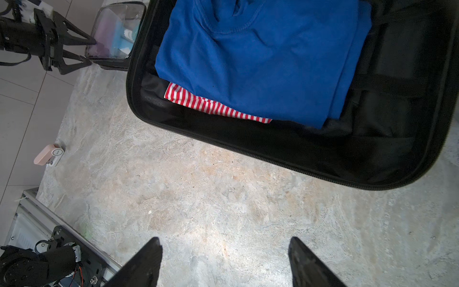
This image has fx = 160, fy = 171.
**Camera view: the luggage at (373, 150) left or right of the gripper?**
right

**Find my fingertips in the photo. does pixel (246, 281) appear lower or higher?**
lower

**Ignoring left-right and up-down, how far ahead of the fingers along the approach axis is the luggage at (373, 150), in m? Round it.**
roughly 0.11 m

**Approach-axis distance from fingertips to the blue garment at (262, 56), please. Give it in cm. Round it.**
roughly 22 cm

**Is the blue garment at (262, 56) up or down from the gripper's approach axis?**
up

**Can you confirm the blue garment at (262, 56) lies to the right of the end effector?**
yes

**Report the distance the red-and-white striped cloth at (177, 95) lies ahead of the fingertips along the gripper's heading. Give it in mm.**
roughly 226 mm

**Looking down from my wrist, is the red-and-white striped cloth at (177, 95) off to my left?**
yes

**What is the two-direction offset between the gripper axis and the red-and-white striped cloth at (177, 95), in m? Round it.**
left: 0.07 m, then up: 0.05 m

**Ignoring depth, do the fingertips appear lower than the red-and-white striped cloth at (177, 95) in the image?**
yes

